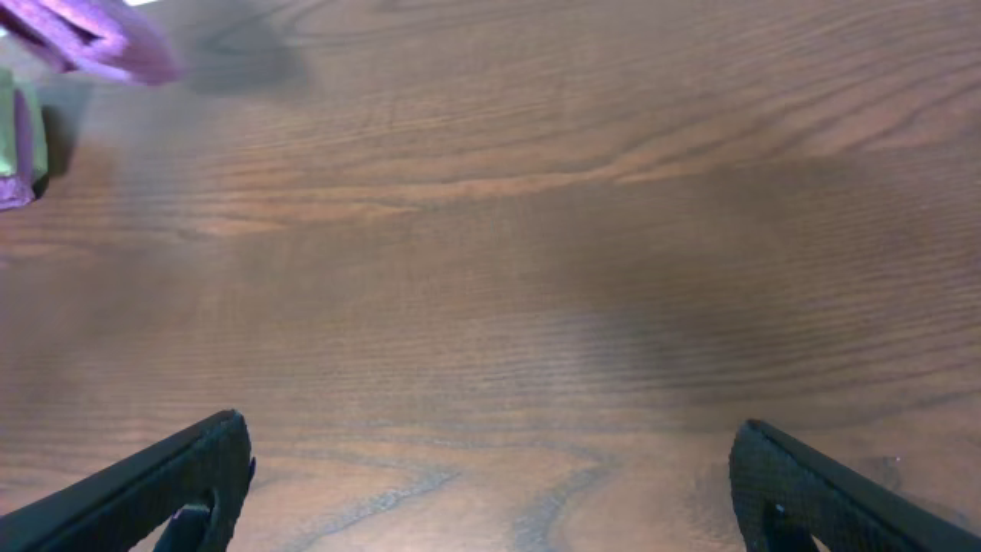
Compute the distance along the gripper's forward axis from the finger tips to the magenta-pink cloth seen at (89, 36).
287 mm
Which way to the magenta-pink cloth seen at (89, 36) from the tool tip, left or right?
left
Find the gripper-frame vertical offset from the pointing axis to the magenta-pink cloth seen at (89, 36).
up: 79 mm
